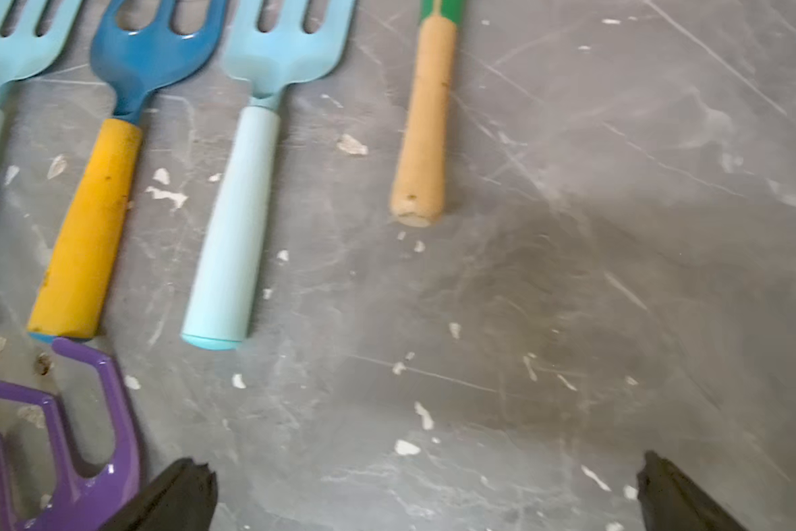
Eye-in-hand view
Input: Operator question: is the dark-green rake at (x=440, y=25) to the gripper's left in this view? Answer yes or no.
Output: No
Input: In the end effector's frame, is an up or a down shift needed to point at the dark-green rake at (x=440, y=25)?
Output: Up
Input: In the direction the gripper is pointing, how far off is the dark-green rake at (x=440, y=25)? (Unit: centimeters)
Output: 16.2 centimeters
